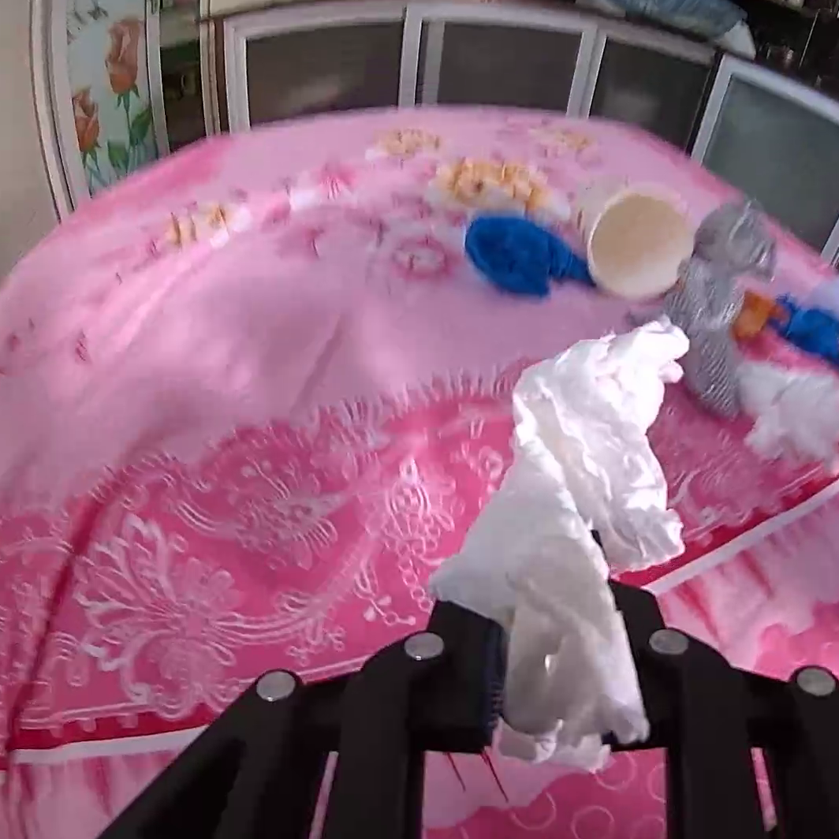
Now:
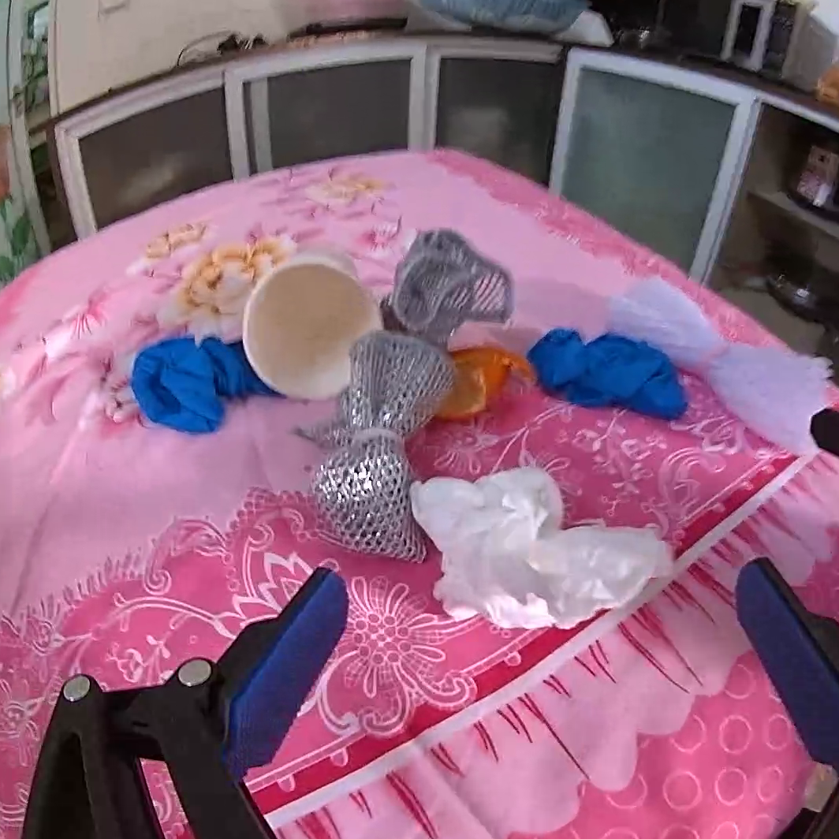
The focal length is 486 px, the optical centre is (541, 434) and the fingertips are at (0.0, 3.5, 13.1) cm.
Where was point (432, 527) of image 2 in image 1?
[756, 394]
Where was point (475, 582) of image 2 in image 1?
[791, 433]
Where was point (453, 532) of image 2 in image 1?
[776, 399]
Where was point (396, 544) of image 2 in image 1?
[726, 403]
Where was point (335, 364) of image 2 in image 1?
[651, 274]
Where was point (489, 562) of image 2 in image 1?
[803, 421]
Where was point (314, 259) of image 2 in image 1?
[655, 190]
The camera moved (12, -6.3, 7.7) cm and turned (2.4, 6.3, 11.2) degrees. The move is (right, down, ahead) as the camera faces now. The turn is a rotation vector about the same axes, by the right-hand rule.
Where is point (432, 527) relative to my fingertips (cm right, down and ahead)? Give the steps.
Same point in image 1: (756, 394)
Lens distortion: too large to triangulate
Depth ≈ 16.3 cm
Right of the camera ≈ -3.8 cm
Down from the camera ≈ 3.2 cm
Offset = (right, down, depth) − fingertips = (-3.8, 3.2, 16.3) − (0.0, 3.5, 13.1) = (-3.8, -0.3, 3.2) cm
If I closed now, would that point be between the fingertips? no
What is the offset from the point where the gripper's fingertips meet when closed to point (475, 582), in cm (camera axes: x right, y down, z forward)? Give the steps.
Same point in image 1: (791, 433)
Lens distortion: too large to triangulate
Depth ≈ 14.3 cm
Right of the camera ≈ -2.0 cm
Down from the camera ≈ 4.5 cm
Offset = (right, down, depth) − fingertips = (-2.0, 4.5, 14.3) − (0.0, 3.5, 13.1) = (-2.0, 1.0, 1.2) cm
If I closed now, would that point be between the fingertips? maybe
